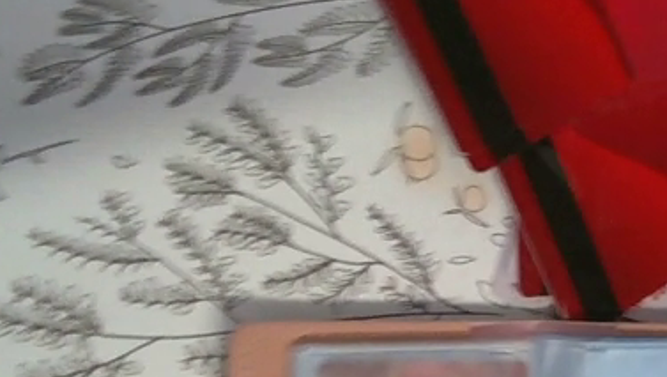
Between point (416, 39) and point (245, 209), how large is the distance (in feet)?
0.190

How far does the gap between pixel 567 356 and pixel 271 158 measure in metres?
0.089

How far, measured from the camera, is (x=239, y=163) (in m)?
0.182

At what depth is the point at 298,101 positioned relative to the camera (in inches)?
7.29

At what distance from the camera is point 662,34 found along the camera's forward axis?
0.204 meters

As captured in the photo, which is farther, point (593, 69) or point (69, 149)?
point (593, 69)

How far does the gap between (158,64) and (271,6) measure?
2.9cm

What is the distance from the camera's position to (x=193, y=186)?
0.180 metres

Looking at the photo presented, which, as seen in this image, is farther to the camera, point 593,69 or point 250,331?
point 593,69

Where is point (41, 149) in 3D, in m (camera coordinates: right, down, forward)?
(-0.061, -0.008, 0.173)

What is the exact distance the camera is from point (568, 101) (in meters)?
0.196

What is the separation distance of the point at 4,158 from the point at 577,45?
13.8 centimetres

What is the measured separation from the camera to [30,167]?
173 mm

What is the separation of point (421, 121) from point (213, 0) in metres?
0.055

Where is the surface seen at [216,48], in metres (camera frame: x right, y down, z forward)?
(-0.025, -0.031, 0.181)

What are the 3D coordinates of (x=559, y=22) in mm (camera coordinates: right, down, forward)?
(59, -43, 196)

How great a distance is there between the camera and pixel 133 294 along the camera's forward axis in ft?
0.582

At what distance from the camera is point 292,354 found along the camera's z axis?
0.177m

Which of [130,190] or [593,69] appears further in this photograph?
[593,69]

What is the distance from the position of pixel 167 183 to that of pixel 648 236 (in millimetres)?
127

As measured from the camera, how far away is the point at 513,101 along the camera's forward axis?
193 millimetres
